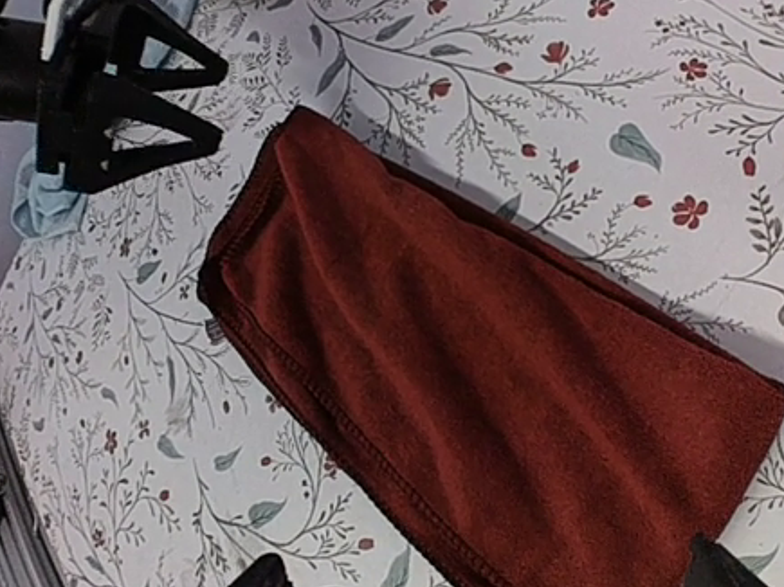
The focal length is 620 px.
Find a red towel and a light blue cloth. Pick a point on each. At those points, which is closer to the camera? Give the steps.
Red towel: pixel (545, 431), depth ≈ 25.8 cm
Light blue cloth: pixel (49, 209), depth ≈ 51.2 cm
Comparison: 25.8 < 51.2
Closer: red towel
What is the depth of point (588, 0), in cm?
33.8
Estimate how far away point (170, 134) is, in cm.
48.4
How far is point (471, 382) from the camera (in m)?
0.28
